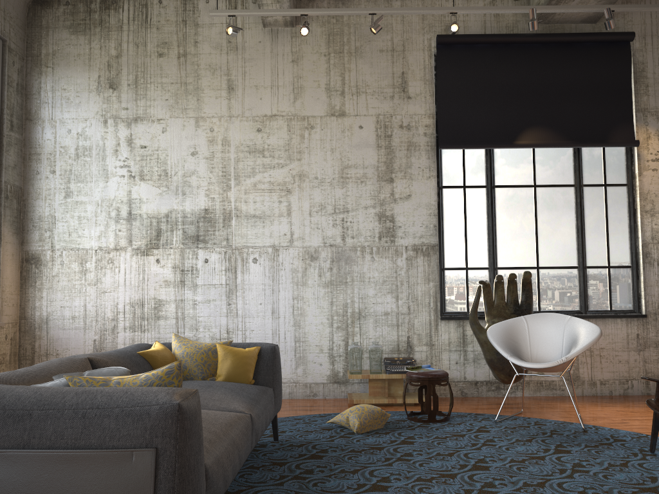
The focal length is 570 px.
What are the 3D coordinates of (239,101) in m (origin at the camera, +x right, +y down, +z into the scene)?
(-1.14, -2.06, 7.19)

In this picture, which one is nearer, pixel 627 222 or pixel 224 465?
pixel 224 465

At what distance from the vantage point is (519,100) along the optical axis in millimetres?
7160

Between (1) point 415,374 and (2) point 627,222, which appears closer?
(1) point 415,374

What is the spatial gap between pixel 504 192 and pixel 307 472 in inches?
185

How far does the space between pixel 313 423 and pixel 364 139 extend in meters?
3.57

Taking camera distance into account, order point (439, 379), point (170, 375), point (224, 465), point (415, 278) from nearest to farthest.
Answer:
point (170, 375) → point (224, 465) → point (439, 379) → point (415, 278)

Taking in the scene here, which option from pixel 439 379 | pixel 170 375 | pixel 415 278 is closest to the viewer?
pixel 170 375

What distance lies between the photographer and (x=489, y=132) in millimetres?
7130

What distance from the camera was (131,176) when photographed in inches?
281

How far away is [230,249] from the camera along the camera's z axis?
7.07m

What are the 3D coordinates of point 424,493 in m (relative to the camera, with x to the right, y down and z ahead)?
(0.57, 1.37, 3.42)

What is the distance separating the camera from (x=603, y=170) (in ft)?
23.7

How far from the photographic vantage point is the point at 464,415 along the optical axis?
576 centimetres

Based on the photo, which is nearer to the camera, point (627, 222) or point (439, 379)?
point (439, 379)

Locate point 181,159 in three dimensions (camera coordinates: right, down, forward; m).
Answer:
(-1.85, -1.32, 7.14)

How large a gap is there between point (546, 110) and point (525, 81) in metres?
0.45

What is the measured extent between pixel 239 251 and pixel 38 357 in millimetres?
2772

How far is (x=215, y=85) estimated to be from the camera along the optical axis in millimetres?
7207

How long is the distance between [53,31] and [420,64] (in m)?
4.69

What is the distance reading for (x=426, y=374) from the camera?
5.48 meters

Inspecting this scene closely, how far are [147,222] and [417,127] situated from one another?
3.57m

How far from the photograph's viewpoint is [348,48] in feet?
23.7
